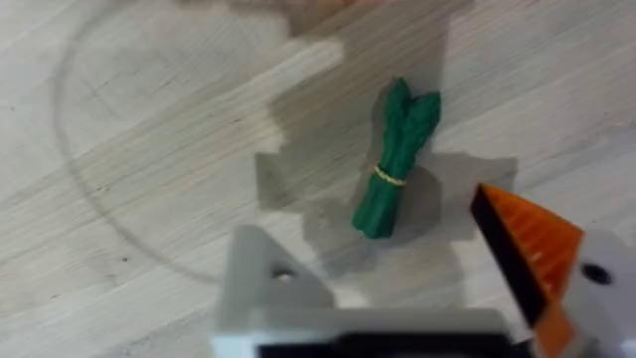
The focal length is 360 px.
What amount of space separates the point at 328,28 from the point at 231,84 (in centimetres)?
6.5

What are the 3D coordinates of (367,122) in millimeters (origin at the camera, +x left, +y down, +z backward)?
(-32, -37, -224)

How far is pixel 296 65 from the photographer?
0.693 feet

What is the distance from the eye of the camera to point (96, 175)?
23.6 centimetres

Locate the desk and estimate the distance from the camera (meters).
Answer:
(149, 149), 0.230 meters

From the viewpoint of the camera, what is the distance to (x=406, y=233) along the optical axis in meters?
0.25

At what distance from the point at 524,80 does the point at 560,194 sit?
0.279 feet

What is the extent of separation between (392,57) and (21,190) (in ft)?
0.83

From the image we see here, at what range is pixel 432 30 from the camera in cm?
20.5

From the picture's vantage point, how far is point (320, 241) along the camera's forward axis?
0.26 meters

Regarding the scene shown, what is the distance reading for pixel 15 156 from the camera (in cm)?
23.1

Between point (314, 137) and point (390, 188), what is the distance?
5.6cm

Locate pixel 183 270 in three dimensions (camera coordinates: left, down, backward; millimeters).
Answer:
(96, 64, -264)

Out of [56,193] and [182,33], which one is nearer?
[182,33]

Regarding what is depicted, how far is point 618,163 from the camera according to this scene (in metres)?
0.24

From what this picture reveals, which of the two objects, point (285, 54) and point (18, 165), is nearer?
point (285, 54)

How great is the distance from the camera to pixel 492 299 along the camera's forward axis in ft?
0.91

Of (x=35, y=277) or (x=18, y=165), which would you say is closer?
(x=18, y=165)

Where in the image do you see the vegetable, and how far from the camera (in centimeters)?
(395, 158), 21.0 centimeters
